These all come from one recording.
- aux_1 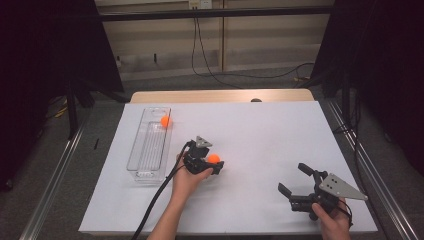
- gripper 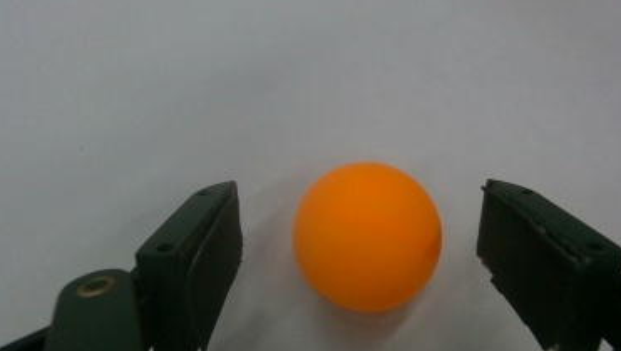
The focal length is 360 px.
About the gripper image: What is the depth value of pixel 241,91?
Depth: 15 centimeters.
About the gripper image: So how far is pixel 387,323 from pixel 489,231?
roughly 4 centimeters
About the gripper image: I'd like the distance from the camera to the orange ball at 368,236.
It's about 8 centimeters away.
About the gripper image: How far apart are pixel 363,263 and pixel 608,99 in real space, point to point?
Looks like 16 centimeters.
